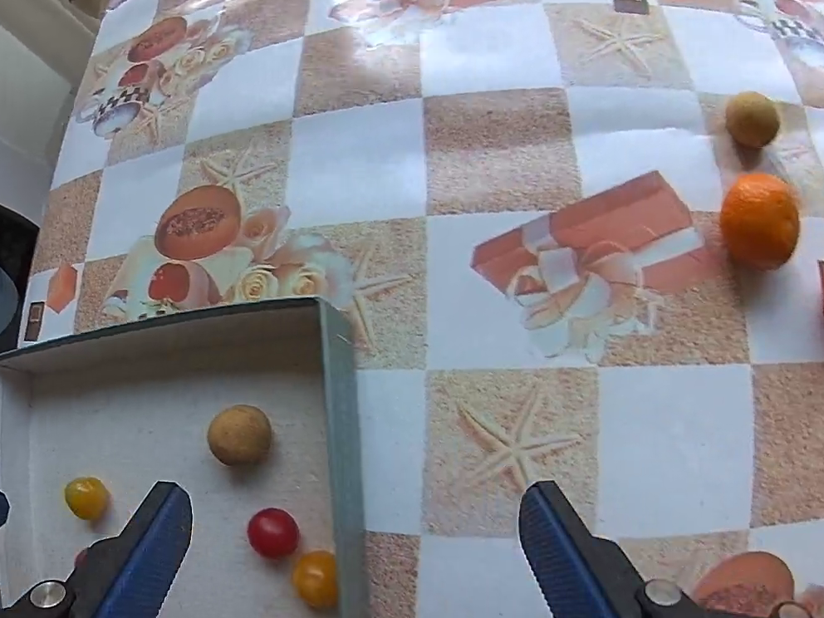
distance camera the brown longan 7 inches
The brown longan width? 1 inch
Estimate the camera's range to the shallow white-lined box. 7 inches
